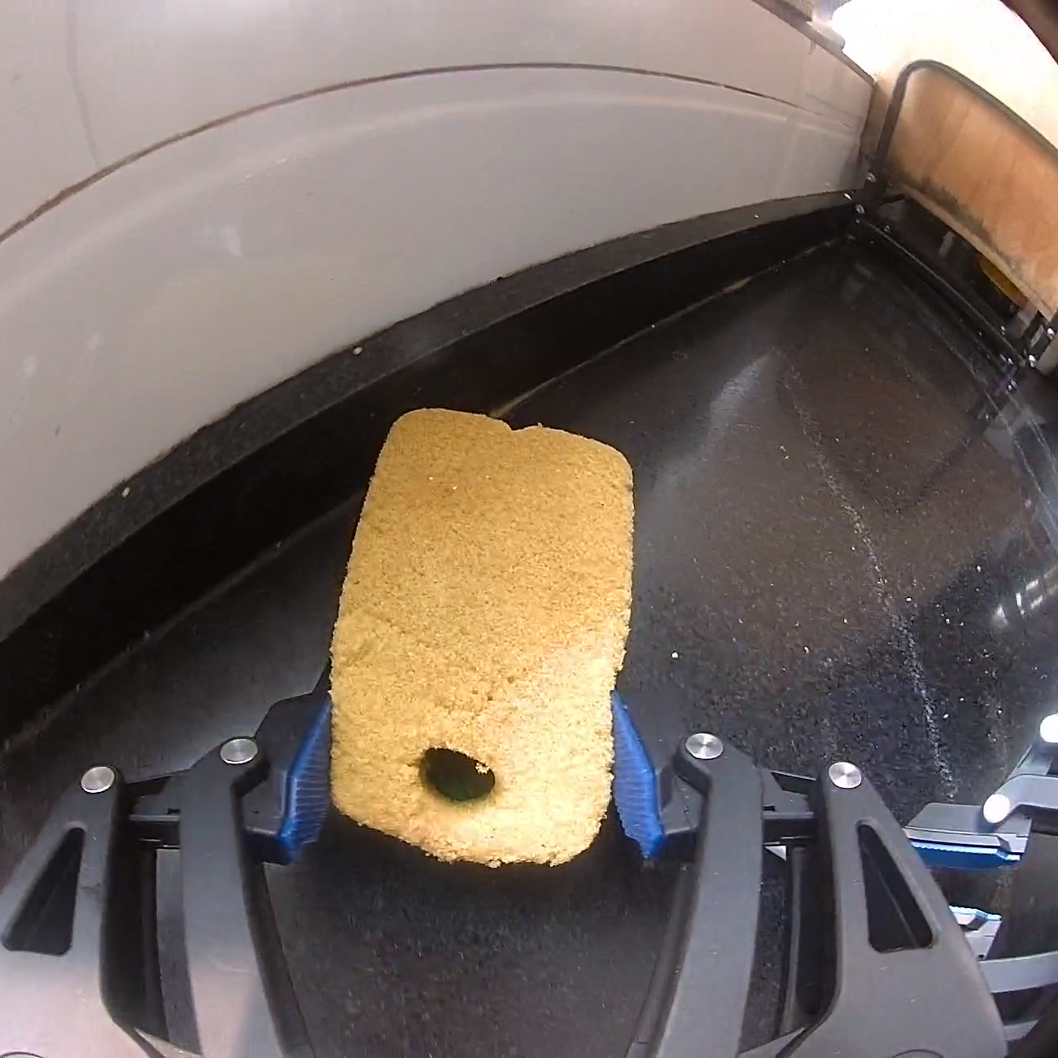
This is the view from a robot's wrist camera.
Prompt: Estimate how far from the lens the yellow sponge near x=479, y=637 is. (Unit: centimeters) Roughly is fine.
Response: 10

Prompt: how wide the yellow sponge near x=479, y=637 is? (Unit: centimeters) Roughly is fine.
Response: 6

